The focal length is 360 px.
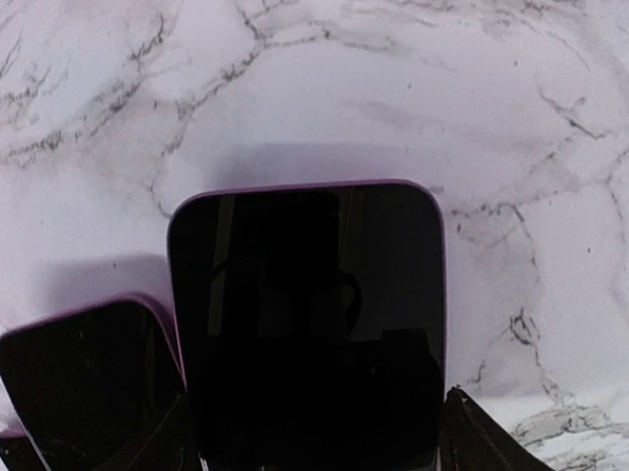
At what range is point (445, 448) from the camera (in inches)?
3.17

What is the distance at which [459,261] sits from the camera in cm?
9.9

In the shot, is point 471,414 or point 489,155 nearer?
point 471,414

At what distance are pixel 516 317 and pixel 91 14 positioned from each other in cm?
18.3

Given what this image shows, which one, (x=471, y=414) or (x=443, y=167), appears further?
(x=443, y=167)

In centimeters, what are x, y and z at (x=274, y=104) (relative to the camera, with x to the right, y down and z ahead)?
(-1.2, -3.8, 10.0)

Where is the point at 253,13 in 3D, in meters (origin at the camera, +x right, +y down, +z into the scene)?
(-0.019, -0.070, 0.099)

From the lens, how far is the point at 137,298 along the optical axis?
0.10 m

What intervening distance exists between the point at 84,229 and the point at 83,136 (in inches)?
1.25

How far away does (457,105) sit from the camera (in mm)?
97

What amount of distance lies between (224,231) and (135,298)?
3.6cm

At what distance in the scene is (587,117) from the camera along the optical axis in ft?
0.31

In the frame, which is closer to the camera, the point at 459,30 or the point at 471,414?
the point at 471,414

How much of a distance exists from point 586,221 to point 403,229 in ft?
0.22

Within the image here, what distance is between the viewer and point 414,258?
0.289ft

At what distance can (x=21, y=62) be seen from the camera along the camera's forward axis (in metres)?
0.10

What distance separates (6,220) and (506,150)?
0.18 m

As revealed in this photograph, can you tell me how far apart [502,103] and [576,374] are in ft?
0.31

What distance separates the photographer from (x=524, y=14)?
0.09 meters

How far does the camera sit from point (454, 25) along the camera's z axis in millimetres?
95

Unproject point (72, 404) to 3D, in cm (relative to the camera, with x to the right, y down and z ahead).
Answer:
(-7.7, 5.4, 8.9)
